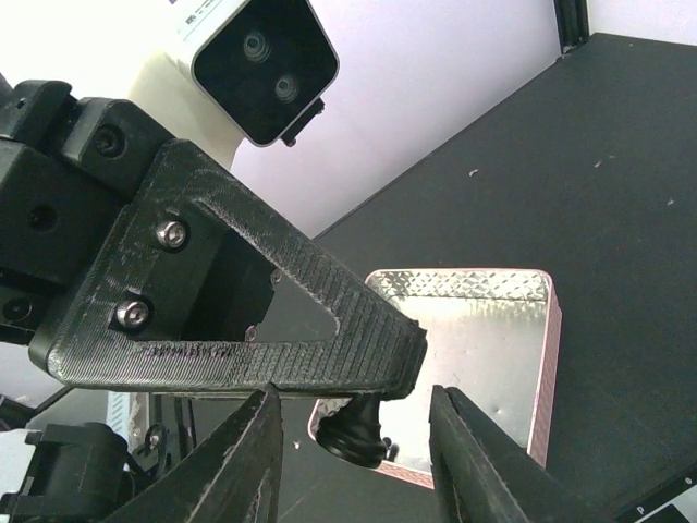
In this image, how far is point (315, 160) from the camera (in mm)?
614

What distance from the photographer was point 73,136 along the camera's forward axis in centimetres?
9.6

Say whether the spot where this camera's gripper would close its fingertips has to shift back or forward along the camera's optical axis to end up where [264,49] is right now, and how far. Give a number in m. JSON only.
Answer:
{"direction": "forward", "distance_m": 0.036}

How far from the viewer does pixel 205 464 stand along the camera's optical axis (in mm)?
60

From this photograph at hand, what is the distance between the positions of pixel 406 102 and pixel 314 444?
0.47 m

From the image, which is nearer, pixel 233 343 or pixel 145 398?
pixel 233 343

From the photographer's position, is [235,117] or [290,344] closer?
[290,344]

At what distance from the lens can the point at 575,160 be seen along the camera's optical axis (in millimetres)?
458

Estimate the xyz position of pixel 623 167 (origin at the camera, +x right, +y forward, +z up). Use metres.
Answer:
(0.280, 0.423, 0.096)

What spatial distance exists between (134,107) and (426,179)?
49.2 cm

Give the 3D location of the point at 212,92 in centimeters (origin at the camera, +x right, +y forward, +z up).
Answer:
(-4.0, 13.0, 5.2)

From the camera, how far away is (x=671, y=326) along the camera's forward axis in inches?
12.23

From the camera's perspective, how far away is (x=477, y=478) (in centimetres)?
6.2

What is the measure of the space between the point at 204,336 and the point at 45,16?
1.568 feet

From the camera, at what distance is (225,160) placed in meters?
0.15

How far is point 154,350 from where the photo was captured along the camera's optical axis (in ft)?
0.31

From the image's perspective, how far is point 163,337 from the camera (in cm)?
10.7

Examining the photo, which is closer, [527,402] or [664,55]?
[527,402]

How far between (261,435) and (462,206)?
0.46 meters

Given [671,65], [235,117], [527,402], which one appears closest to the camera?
[235,117]

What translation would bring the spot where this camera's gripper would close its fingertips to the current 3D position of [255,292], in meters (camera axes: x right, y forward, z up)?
(-0.030, 0.037, 0.024)

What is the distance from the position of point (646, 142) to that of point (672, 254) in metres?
0.15

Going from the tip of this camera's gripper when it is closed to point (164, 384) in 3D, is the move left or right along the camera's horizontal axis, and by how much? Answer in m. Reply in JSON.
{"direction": "left", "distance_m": 0.041}

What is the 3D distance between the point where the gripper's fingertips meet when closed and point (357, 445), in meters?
0.009

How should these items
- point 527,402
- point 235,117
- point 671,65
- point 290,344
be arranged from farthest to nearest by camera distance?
point 671,65
point 527,402
point 235,117
point 290,344

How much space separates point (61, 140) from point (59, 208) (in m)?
0.02

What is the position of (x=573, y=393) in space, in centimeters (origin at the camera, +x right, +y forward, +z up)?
(17.0, 31.4, -9.7)
